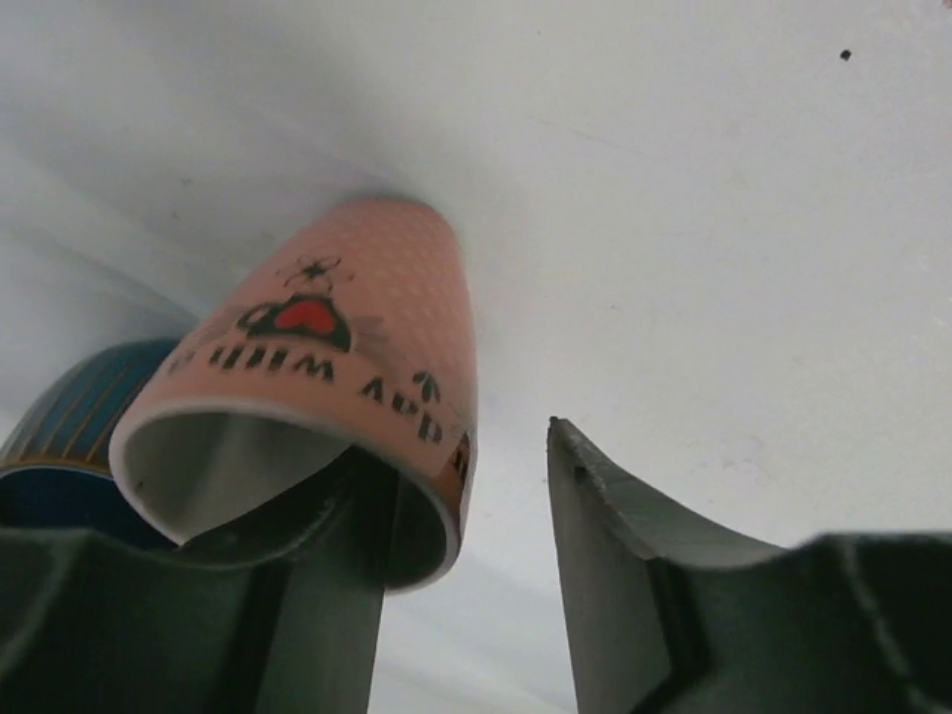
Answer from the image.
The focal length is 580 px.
Taking the dark blue mug seen at (75,417) as the reference point, is the pink printed mug seen at (344,327) to the right or to the left in the picture?

right

From the camera's point of view, does the dark blue mug seen at (75,417) need to move closer or farther to get to the pink printed mug seen at (344,327)?

closer

